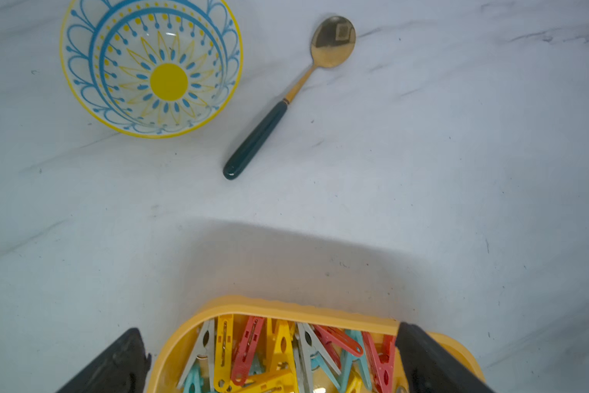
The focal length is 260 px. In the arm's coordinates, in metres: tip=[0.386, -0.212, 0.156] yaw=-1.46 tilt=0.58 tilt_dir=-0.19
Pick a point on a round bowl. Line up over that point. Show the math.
Round bowl: pixel (83, 49)
Spot straight below the gripper: (232, 263)
Error right in the image: about -0.110 m
Error up in the image: about 0.152 m
Image right, in the arm's axes = (cos(yaw), sin(yaw)) = (cos(-1.46), sin(-1.46)) = (0.111, -0.994)
Image up, in the arm's axes = (-sin(yaw), cos(yaw)) = (0.994, 0.111)
Move = error right * image right + error up * image up = -0.110 * (0.111, -0.994) + 0.152 * (0.994, 0.111) = (0.139, 0.126) m
New position = tip + move = (0.386, -0.212) + (0.139, 0.126) = (0.525, -0.086) m
Distance to move = sqrt(0.139^2 + 0.126^2) = 0.188 m
Lined up before the move (within 0.02 m)? 0.188 >= 0.02, so no
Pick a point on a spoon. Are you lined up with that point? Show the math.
Spoon: pixel (287, 98)
Spot straight below the gripper: (232, 263)
Error right in the image: about 0.050 m
Error up in the image: about 0.142 m
Image right, in the arm's axes = (cos(yaw), sin(yaw)) = (cos(-1.46), sin(-1.46)) = (0.111, -0.994)
Image up, in the arm's axes = (-sin(yaw), cos(yaw)) = (0.994, 0.111)
Move = error right * image right + error up * image up = 0.050 * (0.111, -0.994) + 0.142 * (0.994, 0.111) = (0.147, -0.034) m
New position = tip + move = (0.386, -0.212) + (0.147, -0.034) = (0.533, -0.246) m
Distance to move = sqrt(0.147^2 + (-0.034)^2) = 0.151 m
Lined up (within 0.02 m)? 0.151 >= 0.02, so no
